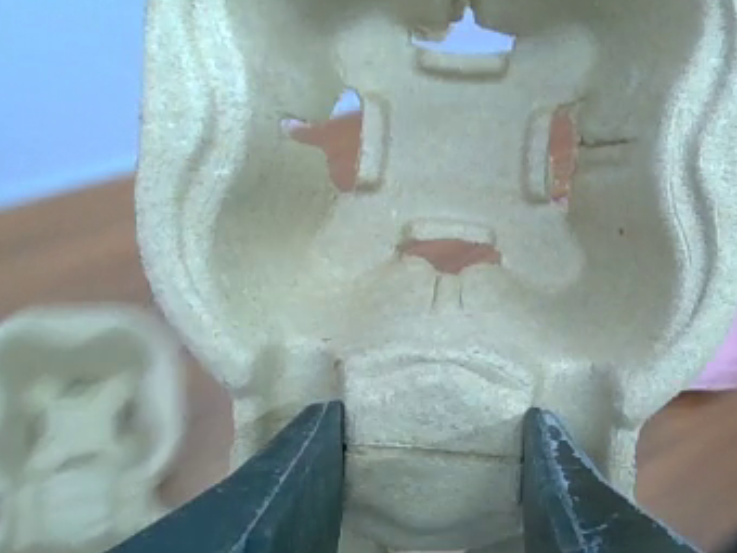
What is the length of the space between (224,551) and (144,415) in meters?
0.408

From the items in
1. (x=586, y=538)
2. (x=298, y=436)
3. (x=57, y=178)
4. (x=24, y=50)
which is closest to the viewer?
(x=586, y=538)

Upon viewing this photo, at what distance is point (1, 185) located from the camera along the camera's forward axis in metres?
0.578

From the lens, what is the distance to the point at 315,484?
0.383 ft

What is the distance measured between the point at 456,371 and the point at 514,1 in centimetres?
7.1

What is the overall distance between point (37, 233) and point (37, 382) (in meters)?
0.122

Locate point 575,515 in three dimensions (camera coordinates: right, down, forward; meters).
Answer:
(0.023, 0.027, 0.092)

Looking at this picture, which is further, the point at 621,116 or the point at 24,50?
the point at 24,50

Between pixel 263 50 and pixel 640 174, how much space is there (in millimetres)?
70

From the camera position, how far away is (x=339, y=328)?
0.512ft

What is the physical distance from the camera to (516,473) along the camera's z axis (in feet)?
0.472

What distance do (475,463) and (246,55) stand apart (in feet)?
0.262

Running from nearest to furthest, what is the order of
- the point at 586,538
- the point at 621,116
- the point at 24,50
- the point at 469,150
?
1. the point at 586,538
2. the point at 621,116
3. the point at 469,150
4. the point at 24,50

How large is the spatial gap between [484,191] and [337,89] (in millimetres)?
36

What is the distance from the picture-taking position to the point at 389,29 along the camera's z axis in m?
0.172

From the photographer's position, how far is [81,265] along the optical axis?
573 mm

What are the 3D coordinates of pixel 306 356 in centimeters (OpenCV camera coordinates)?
(-1.0, 1.4, 15.0)

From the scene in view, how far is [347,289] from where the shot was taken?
169 millimetres

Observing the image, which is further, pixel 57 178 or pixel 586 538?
pixel 57 178

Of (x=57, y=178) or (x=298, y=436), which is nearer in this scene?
(x=298, y=436)

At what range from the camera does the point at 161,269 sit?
0.145 m

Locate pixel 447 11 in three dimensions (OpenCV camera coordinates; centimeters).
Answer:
(1.6, -5.2, 16.4)

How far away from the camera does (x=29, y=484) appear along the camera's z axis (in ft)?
1.430
